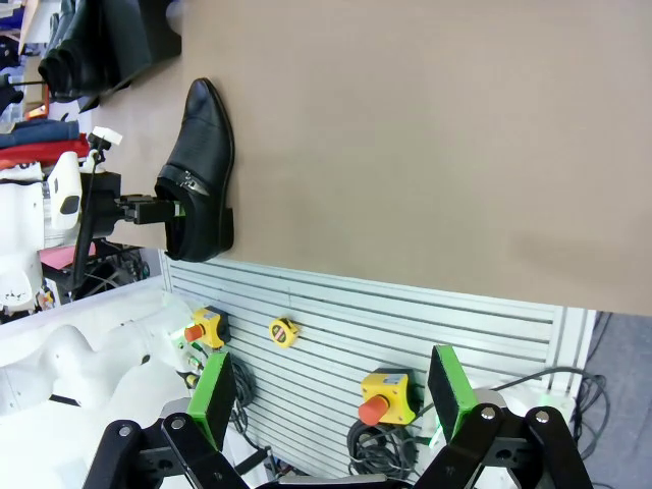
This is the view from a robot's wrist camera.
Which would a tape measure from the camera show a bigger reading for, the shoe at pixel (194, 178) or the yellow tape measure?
The yellow tape measure.
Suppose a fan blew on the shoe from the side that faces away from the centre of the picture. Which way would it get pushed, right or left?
Right.
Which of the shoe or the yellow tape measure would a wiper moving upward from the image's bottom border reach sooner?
The yellow tape measure.
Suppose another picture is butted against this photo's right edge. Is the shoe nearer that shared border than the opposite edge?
No.
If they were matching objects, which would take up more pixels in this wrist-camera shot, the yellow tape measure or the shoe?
The shoe.
